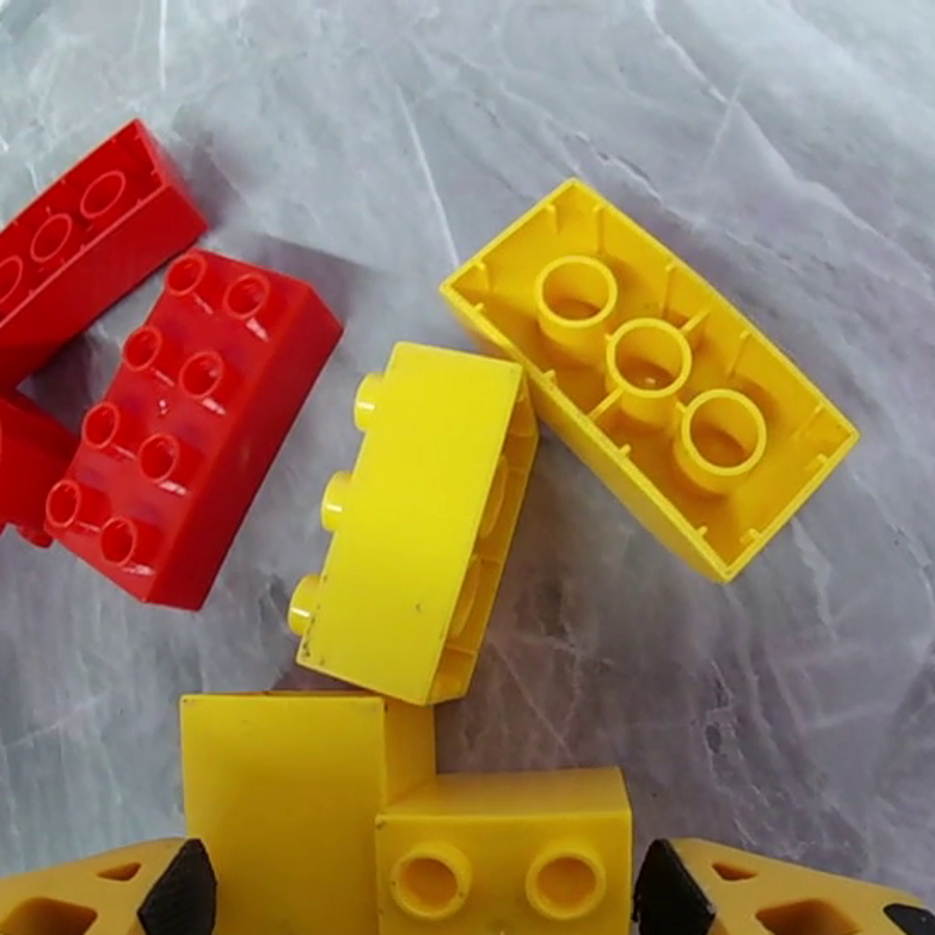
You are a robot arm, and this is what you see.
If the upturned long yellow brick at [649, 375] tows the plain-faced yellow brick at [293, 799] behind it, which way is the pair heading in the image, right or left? Right.
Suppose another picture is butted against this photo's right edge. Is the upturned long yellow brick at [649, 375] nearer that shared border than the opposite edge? Yes.
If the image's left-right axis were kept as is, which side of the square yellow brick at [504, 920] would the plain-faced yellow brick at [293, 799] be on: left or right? Left.
